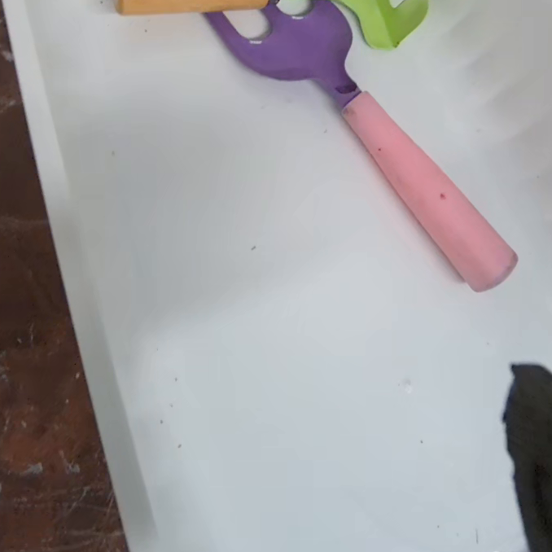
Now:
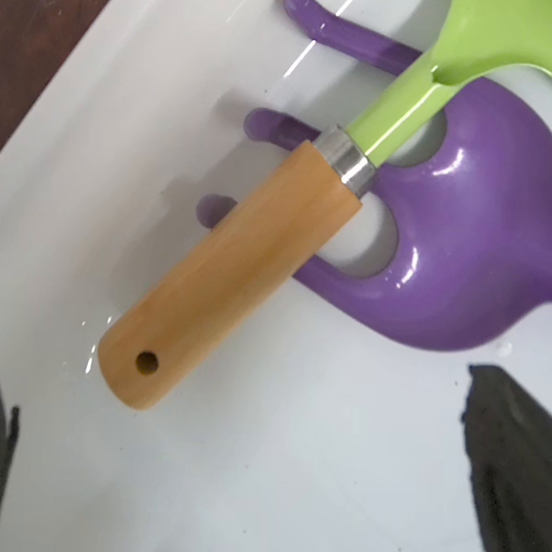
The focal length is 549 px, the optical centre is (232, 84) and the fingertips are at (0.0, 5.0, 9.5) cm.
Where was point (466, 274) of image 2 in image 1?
[288, 59]
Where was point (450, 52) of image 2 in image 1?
out of view
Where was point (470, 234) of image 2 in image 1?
[298, 47]
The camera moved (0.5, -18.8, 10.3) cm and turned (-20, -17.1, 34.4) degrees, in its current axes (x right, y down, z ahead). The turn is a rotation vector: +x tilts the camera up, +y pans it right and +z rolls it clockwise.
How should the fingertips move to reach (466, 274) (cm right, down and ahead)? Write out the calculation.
Same point in image 1: (288, 59)
Lens distortion: small
Without the rotation = (288, 59) rotated by (20, 17.1, -34.4) degrees = (376, -231)
Disparity in y = -231 - 274 = -505 px
Pixels from centre = -231 - 84 = -315 px
Depth = (focal length * move down - pixels from centre * move ahead) / disparity = (549 * (-18.8) - (-315) * 10.3) / (-505) = (-10321.2 - (-3244.5)) / (-505) = -7076.7 / (-505) = 14.0 cm
Right of the camera ≈ 6.0 cm
Down from the camera ≈ 4.5 cm
From the fingertips = (right, down, depth) - fingertips = (6.0, 4.5, 14.0) - (0.0, 5.0, 9.5) = (6.0, -0.5, 4.5) cm
Would closing now pinch that exact spot? no
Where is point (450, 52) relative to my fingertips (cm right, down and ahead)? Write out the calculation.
Same point in image 1: out of view, so can't triangulate
Estimated depth ≈ 14.8 cm
Right of the camera = (x - centre x) * depth / focal length = (450 - 232) * 14.8 / 549 = 5.9 cm
Down from the camera = (y - centre y) * depth / focal length = (52 - 84) * 14.8 / 549 = -0.9 cm
From the fingertips = (right, down, depth) - fingertips = (5.9, -0.9, 14.8) - (0.0, 5.0, 9.5) = (5.9, -5.9, 5.3) cm
Would closing now pinch that exact spot? no
